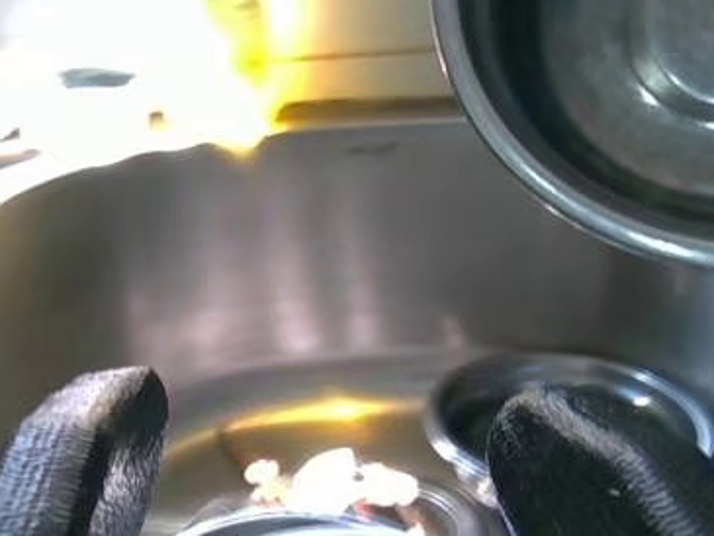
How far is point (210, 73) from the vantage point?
0.510 m

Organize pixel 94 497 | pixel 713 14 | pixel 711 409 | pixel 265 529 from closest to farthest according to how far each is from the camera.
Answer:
pixel 94 497 → pixel 713 14 → pixel 265 529 → pixel 711 409

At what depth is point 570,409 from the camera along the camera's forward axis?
90mm

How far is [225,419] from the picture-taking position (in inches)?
21.05

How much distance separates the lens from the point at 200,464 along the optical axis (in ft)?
1.650

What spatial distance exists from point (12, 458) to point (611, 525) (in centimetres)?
5.4

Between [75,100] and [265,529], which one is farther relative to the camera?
[75,100]

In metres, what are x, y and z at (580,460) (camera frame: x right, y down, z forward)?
(0.022, 0.019, 0.081)

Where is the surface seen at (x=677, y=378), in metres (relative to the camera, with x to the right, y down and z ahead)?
(0.201, 0.071, 0.517)

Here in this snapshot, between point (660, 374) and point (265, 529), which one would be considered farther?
point (660, 374)

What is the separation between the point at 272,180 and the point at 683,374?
0.290 m

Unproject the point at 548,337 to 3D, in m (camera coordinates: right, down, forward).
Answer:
(0.131, 0.049, 0.563)

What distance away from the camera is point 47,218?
0.443m

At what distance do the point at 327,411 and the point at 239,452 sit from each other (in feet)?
0.236

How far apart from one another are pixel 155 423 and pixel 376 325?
1.564 ft

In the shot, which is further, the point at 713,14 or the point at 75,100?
the point at 75,100

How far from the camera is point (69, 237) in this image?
1.498 ft

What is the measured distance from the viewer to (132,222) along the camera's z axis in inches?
19.45

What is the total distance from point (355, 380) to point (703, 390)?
222 mm

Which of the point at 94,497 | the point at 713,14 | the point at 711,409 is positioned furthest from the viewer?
the point at 711,409

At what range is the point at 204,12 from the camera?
1.616 ft

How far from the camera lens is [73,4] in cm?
55.9

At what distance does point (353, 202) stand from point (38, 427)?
47.7 centimetres
